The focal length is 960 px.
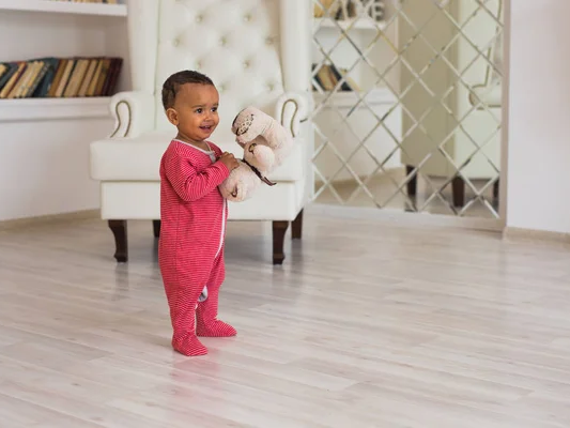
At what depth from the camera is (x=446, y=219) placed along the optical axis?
402cm

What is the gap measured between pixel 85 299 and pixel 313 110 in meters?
1.91

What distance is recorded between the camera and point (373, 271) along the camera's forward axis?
3094 mm

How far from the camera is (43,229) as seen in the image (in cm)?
411

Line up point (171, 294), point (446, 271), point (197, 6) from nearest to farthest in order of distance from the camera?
point (171, 294) < point (446, 271) < point (197, 6)

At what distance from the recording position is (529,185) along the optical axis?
3634mm

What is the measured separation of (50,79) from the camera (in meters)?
4.24

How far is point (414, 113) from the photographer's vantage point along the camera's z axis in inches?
164

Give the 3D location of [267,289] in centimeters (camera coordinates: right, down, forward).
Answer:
(-5, 22, 285)

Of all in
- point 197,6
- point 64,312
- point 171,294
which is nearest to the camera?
point 171,294

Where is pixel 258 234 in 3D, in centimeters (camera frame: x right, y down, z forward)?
(-11, 8, 385)

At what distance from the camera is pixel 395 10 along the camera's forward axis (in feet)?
13.7

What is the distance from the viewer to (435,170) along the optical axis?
13.6 feet

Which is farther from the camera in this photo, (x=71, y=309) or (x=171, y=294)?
(x=71, y=309)

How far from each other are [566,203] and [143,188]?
60.9 inches

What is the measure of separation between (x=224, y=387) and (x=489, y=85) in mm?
2392

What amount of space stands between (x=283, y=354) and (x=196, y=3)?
1.97 metres

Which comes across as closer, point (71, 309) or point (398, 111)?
point (71, 309)

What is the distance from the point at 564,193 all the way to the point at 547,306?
106 centimetres

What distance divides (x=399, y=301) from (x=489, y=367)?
65 centimetres

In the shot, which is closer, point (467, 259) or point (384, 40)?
point (467, 259)

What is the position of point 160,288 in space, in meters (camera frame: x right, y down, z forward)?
(-0.37, 0.22, 2.89)

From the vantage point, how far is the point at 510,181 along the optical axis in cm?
368
